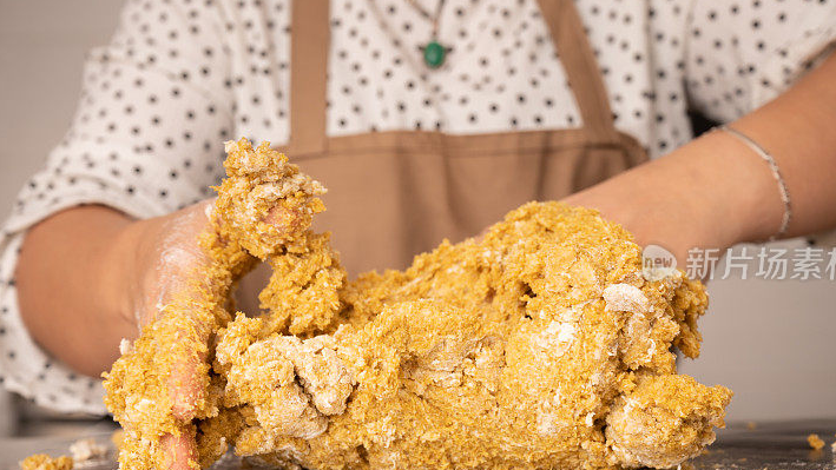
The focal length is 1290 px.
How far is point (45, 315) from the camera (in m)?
0.752
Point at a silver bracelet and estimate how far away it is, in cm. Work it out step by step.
Location: (775, 173)
Edges: (725, 124), (791, 222)
Size in pixels = sqrt((791 - 725)**2 + (222 - 124)**2) = 118 px
Actual size ~ 6.6 cm
Distance from the camera = focal length * actual size / size in pixels = 1290 * 6.6 / 118 = 72.2 cm
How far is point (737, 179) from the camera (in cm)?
70.0
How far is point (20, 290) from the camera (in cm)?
76.4
